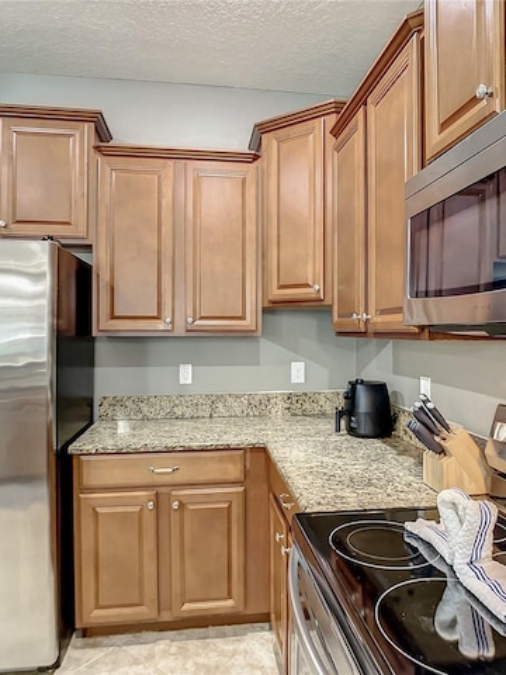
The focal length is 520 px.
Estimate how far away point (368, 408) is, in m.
2.303
